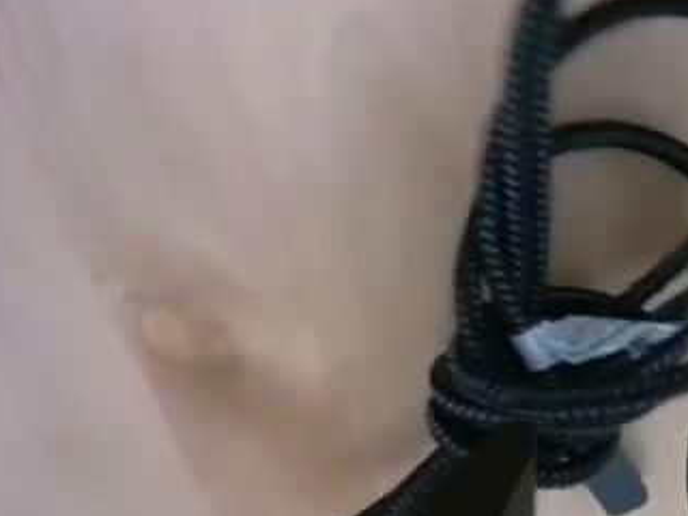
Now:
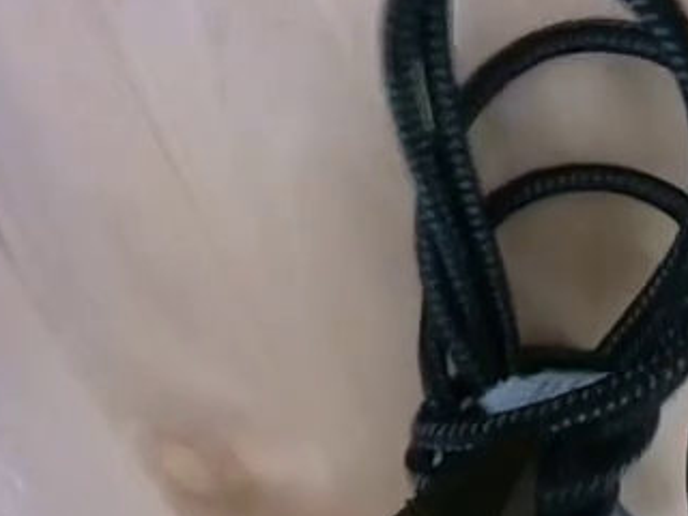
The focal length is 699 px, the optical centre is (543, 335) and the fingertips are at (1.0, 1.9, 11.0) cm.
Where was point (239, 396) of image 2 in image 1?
[240, 273]
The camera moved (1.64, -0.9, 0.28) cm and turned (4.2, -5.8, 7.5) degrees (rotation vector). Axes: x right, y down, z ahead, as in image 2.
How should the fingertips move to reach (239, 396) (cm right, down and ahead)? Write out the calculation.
Same point in image 1: (240, 273)
Lens distortion: small
With the camera's turn undone = (240, 273) rotated by (-4.2, 5.8, -7.5) degrees = (319, 360)
Disparity in x = 319 − 239 = 80 px
Pixels from centre = 319 − 543 = -224 px
Depth = (focal length × move right − pixels from centre × move ahead) / disparity = (699 × 1.64 − (-224) × 0.28) / 80 = (1146.36 − (-62.72)) / 80 = 1209.08 / 80 = 15.1 cm
Right of the camera = (x − centre x) × depth / focal length = (239 − 543) × 15.1 / 699 = -6.6 cm
Down from the camera = (y − centre y) × depth / focal length = (396 − 335) × 15.1 / 699 = 1.3 cm
Offset = (right, down, depth) − fingertips = (-6.6, 1.3, 15.1) − (1.0, 1.9, 11.0) = (-7.6, -0.6, 4.1) cm
If I closed now, would that point be between the fingertips? no
